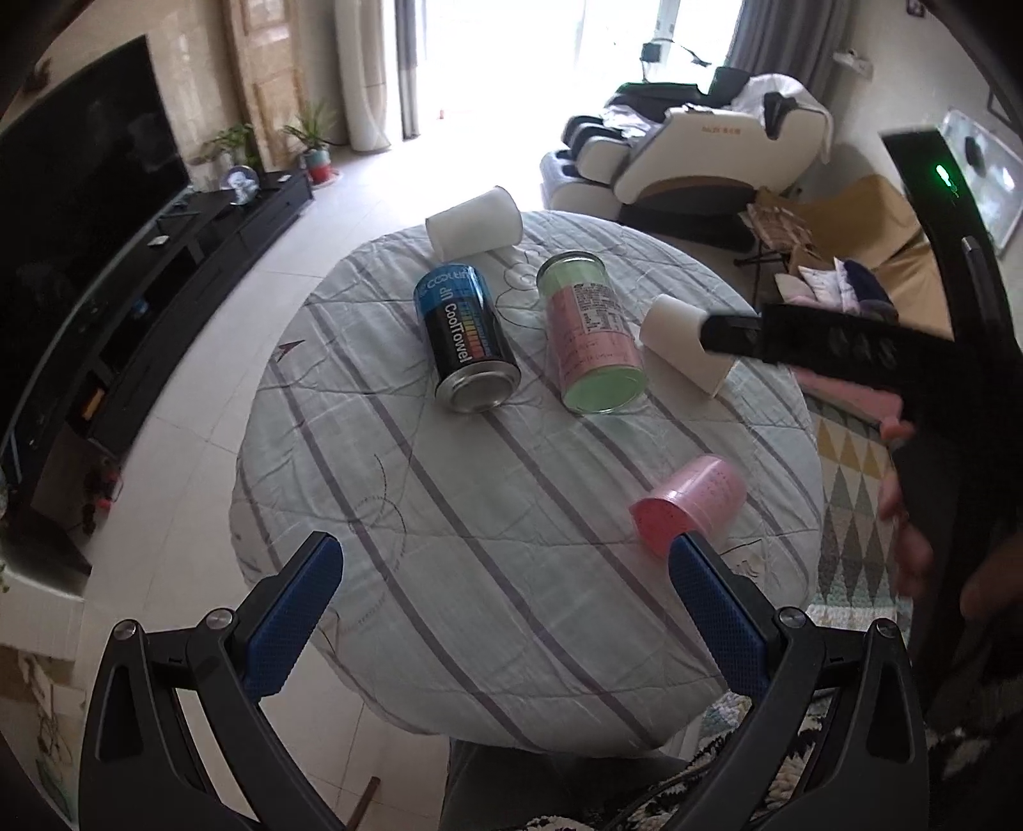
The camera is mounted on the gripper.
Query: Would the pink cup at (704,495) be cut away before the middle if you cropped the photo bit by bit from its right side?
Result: yes
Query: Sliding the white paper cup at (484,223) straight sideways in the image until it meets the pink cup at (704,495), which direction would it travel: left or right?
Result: right
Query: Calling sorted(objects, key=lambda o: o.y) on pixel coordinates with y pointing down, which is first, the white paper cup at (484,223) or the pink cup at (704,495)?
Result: the white paper cup
